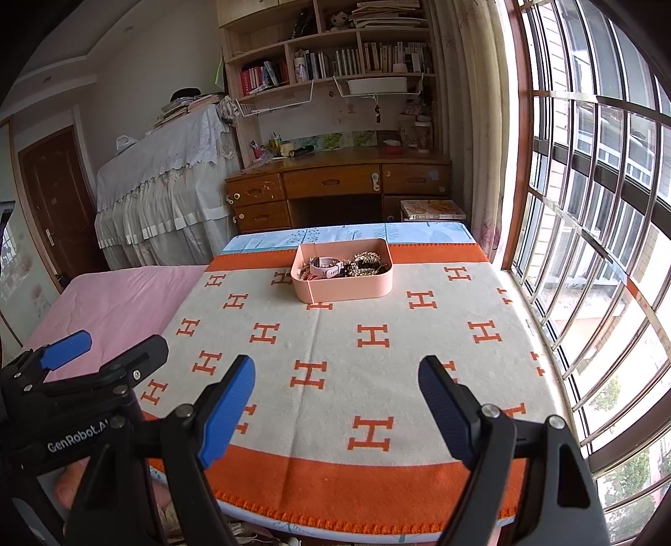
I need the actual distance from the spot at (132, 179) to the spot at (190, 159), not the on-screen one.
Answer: 65.0cm
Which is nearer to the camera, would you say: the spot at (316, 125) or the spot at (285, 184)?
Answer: the spot at (285, 184)
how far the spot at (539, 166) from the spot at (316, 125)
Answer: 135.6cm
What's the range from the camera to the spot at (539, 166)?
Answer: 66.4cm
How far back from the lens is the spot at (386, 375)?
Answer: 31.5cm
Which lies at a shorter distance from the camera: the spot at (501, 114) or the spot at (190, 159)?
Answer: the spot at (501, 114)
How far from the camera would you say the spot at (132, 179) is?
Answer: 130.3cm
